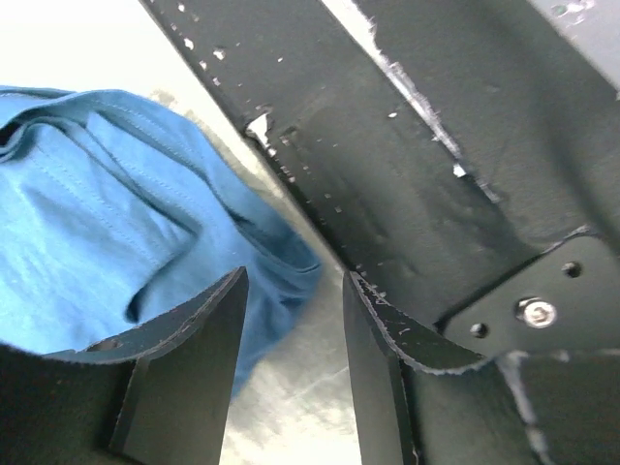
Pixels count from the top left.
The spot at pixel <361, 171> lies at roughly 16.5 centimeters from the camera.
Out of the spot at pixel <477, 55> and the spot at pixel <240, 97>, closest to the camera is the spot at pixel <477, 55>.
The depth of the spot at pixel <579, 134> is 14.1 centimeters.
